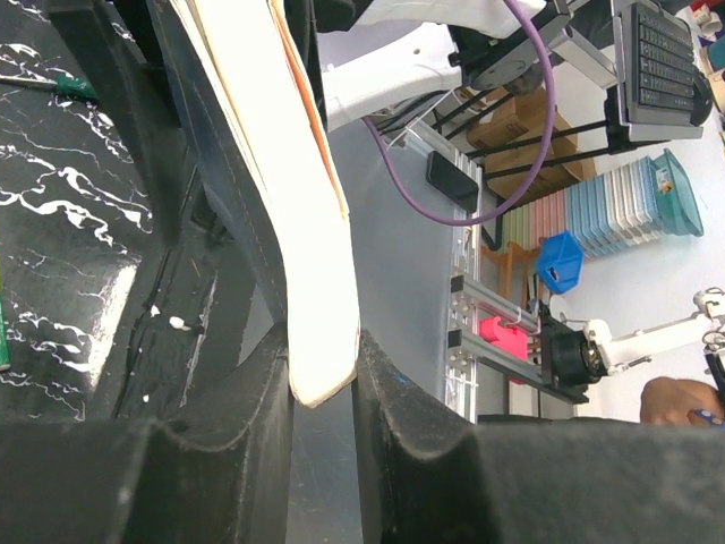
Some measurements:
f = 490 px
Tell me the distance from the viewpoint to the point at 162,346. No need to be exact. 535 mm
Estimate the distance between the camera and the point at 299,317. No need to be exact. 118 mm
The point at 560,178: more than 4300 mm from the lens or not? no
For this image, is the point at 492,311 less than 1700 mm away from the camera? yes
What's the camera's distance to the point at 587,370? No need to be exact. 967 mm
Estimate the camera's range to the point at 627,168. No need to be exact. 2170 mm
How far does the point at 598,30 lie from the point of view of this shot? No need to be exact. 735 mm
